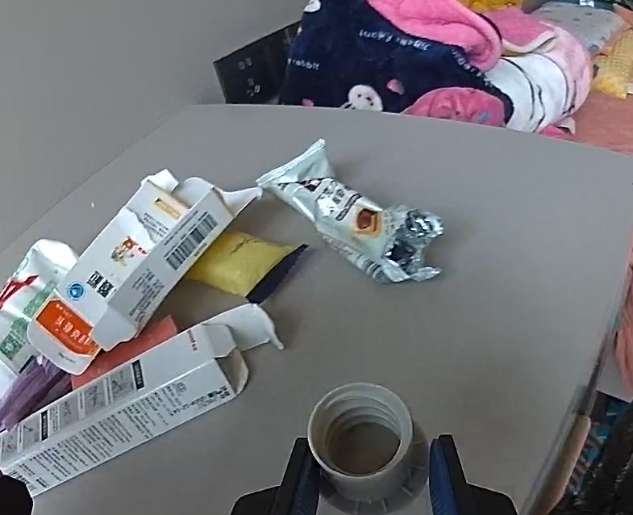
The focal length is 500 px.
> Work out whether point <254, 312> or point <618, 127> is the more distant one. Return JSON.
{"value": "point <618, 127>"}
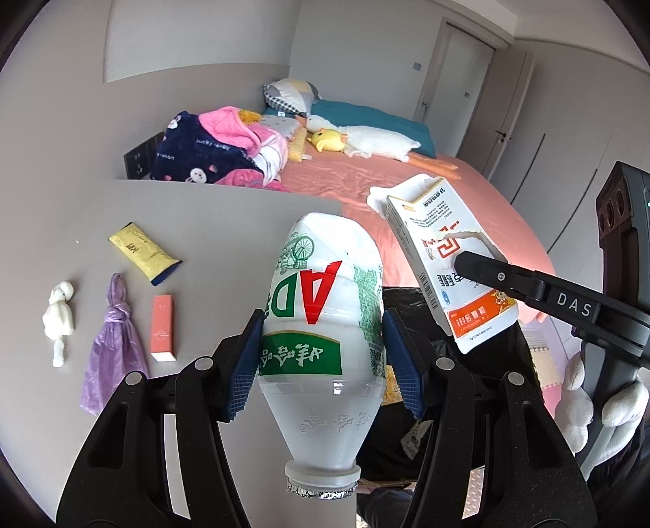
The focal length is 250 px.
> Work out whether point <385, 154> or point <474, 154> is the more distant one. Return JSON.
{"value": "point <474, 154>"}
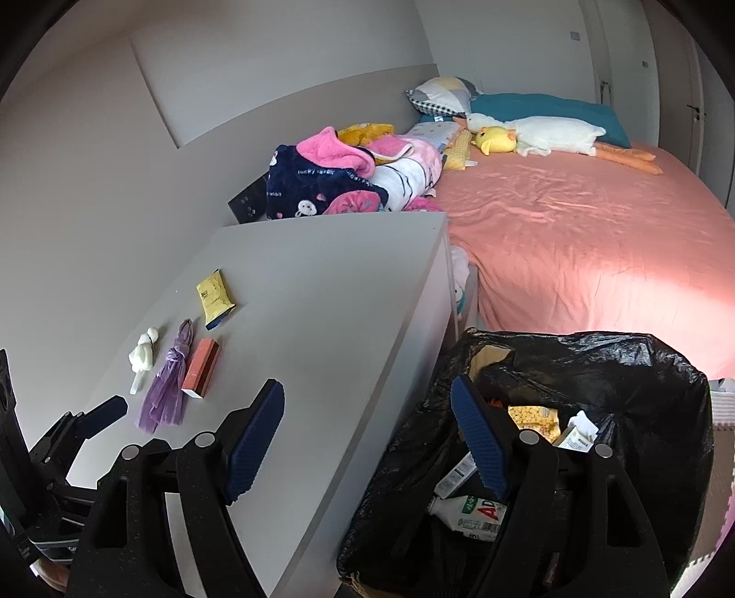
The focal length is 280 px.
> Work out whether point <404, 95> or point <382, 446> is the more distant one. Return JSON.
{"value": "point <404, 95>"}
